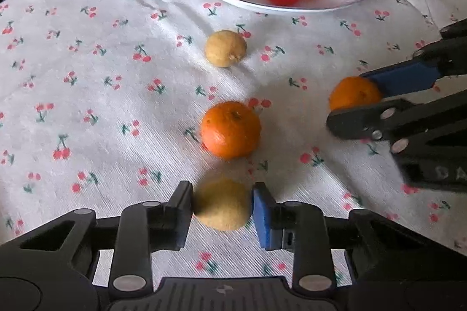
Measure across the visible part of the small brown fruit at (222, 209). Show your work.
True size ≈ 2.6 cm
Edge pixels: (222, 176), (222, 231)
Size in the image = 231 − 176 = 55 px
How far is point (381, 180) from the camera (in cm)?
17.2
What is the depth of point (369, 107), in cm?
13.4
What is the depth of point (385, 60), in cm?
21.7
